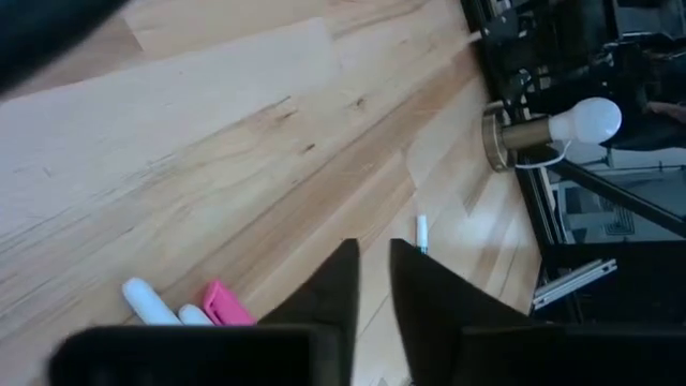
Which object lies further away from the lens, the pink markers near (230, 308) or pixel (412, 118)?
Pixel (412, 118).
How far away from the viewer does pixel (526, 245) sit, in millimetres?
Around 578 mm.
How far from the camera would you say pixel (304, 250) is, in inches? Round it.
Around 9 in.
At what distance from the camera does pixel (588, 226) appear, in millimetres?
Around 2118 mm.
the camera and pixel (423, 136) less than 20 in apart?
Yes.
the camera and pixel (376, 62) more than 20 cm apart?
Yes.
